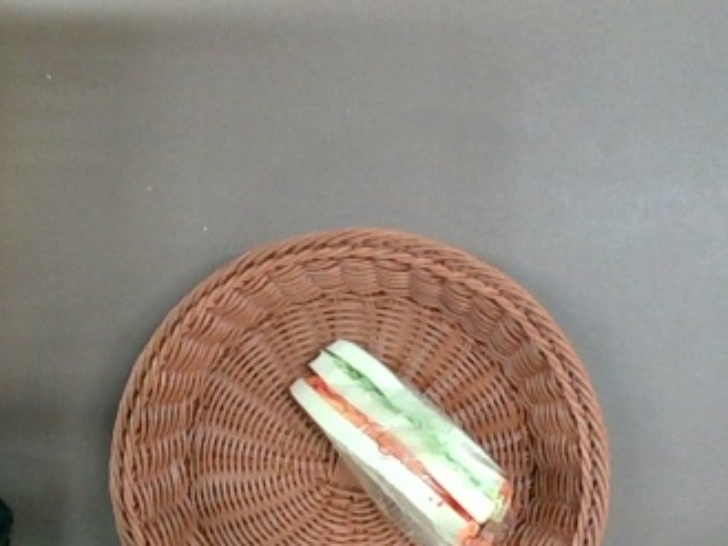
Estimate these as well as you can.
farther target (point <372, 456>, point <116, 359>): point <116, 359>
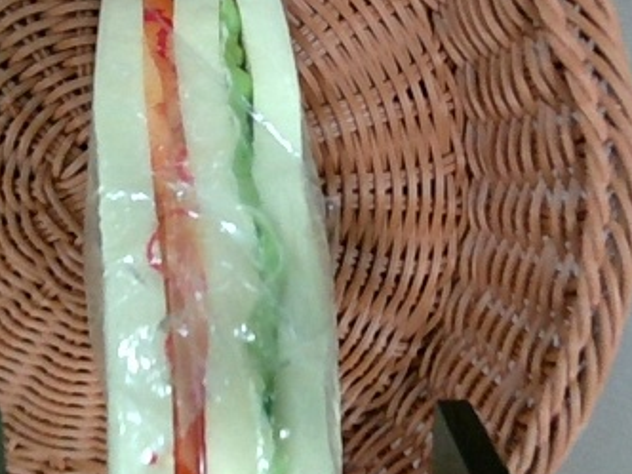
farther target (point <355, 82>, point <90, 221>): point <355, 82>
